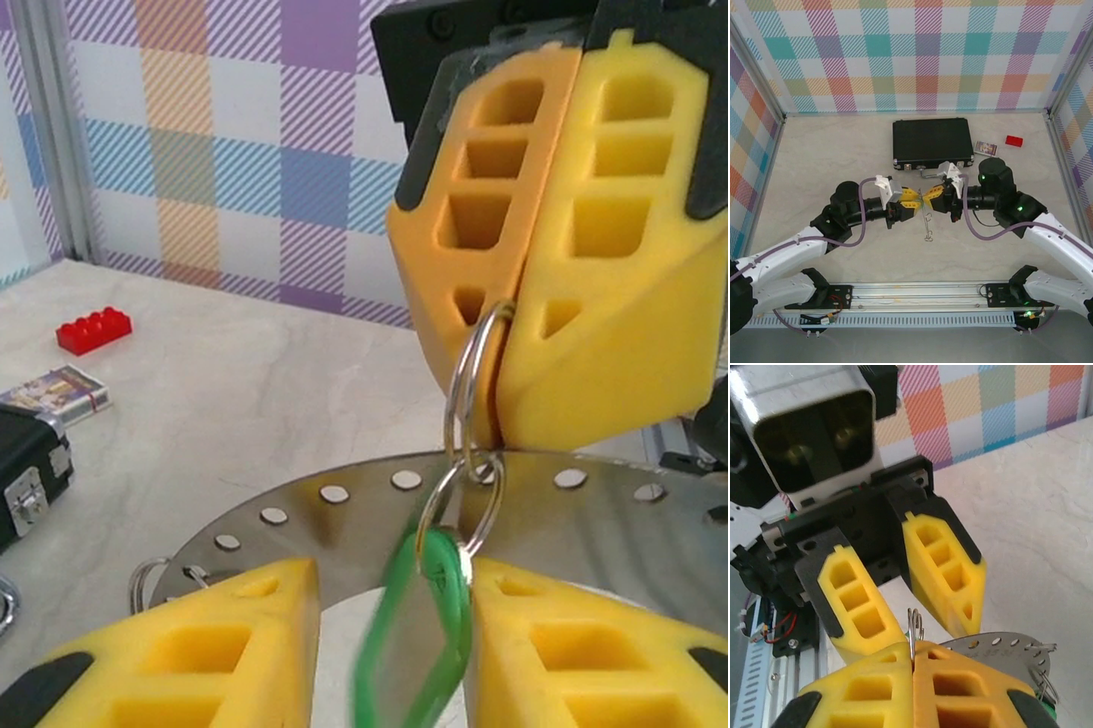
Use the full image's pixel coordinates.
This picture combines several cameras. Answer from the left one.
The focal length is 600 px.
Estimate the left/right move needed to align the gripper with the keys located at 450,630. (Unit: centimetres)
0.9 centimetres to the right.

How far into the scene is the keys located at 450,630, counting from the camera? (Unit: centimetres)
8.6 centimetres.

